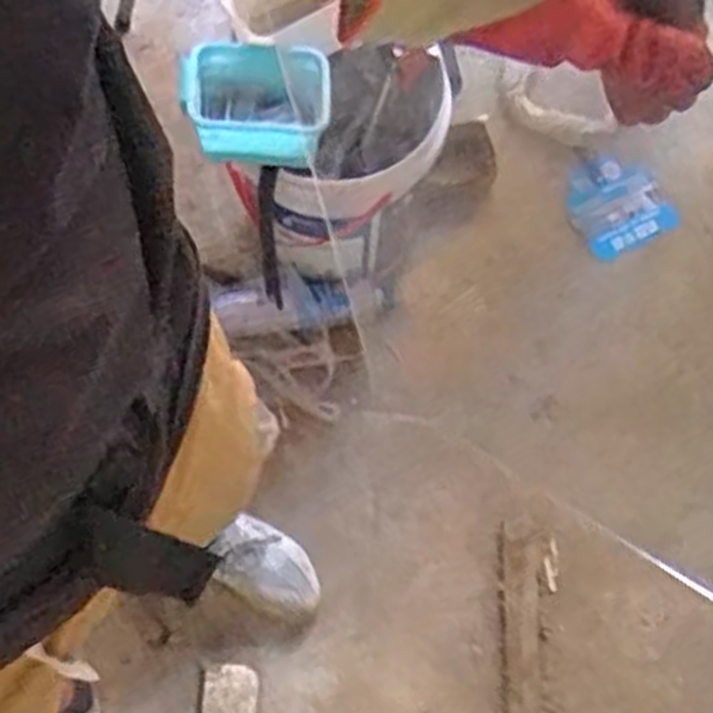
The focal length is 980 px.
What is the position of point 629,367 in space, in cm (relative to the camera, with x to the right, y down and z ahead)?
(45.5, 2.3, 162.4)

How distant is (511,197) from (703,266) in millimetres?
341

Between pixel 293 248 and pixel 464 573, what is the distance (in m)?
0.563

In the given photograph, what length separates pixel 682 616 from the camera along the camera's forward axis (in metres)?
1.469

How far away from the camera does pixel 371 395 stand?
155.6 centimetres

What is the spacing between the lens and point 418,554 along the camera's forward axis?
58.72 inches

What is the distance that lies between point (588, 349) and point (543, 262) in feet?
0.554

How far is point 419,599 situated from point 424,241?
23.40 inches

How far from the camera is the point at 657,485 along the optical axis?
1538 mm

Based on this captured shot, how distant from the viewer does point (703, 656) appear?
1451 millimetres

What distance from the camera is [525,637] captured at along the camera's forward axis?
1.431 metres

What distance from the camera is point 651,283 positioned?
1.648 meters

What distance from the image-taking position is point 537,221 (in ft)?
5.554

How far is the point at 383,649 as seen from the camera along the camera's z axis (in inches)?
56.75

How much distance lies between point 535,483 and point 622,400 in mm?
209

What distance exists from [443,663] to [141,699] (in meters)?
0.445

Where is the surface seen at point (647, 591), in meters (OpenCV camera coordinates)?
(0.448, 0.363, 1.475)

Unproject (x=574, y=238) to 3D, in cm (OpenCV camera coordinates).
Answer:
(37.4, -19.7, 168.8)

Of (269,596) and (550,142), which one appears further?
(550,142)
